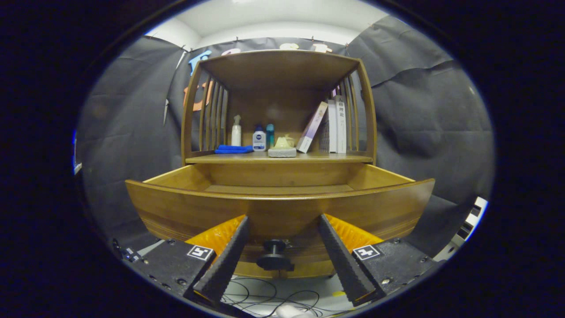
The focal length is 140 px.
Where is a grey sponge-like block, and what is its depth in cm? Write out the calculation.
Location: (287, 153)
Edge pixels: (268, 153), (296, 152)
Size in pixels = √((296 − 268)² + (153 − 152)²) = 28 px
Real size ≈ 7.2 cm
Distance = focal length × real size / size in pixels = 140 × 7.2 / 28 = 36.0 cm
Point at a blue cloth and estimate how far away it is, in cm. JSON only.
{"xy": [224, 149], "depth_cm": 52.7}
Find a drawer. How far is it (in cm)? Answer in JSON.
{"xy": [195, 197], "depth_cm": 13.4}
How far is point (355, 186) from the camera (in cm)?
38.8
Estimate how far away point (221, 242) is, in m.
0.08
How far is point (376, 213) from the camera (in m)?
0.14
